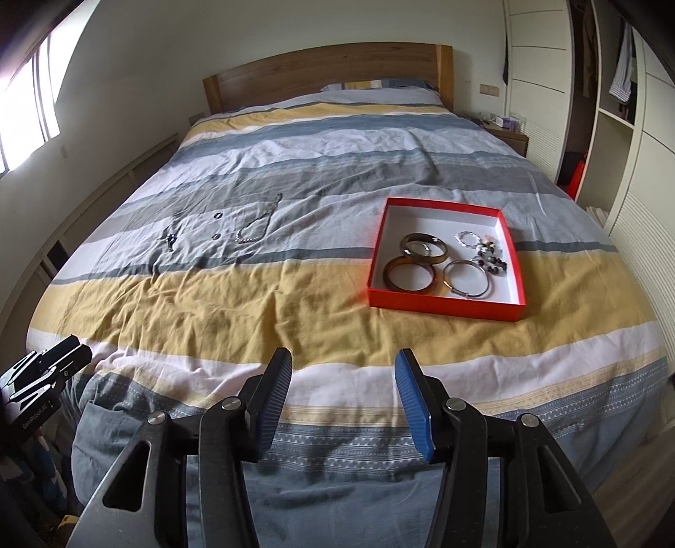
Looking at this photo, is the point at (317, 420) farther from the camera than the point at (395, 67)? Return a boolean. False
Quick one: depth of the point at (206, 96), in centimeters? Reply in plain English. 145cm.
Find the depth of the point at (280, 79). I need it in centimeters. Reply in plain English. 139cm or so.
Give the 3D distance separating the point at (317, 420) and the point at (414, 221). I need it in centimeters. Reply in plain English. 35cm
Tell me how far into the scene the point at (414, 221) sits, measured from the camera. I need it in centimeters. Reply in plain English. Maybe 43cm.
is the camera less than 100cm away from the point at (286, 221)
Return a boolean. True
